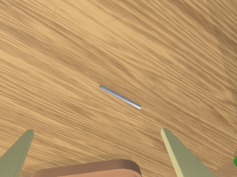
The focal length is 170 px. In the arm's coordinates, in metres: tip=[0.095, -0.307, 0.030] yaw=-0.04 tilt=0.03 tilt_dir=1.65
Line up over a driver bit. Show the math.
Driver bit: pixel (119, 96)
Spot straight below the gripper: (97, 64)
Gap right in the picture ≈ 0.027 m
Gap up in the picture ≈ -0.040 m
Picture right, in the arm's axes = (cos(yaw), sin(yaw)) = (cos(-0.04), sin(-0.04)) = (0.999, -0.040)
Picture up, in the arm's axes = (-sin(yaw), cos(yaw)) = (0.040, 0.999)
Move = gap right × picture right + gap up × picture up = 0.027 × (0.999, -0.040) + (-0.040) × (0.040, 0.999) = (0.025, -0.041) m
New position = tip + move = (0.095, -0.307) + (0.025, -0.041) = (0.120, -0.348) m
Distance to move = √(0.025² + (-0.041)²) = 0.048 m
Lined up to begin with (within 0.02 m)? 0.048 ≥ 0.02, so no
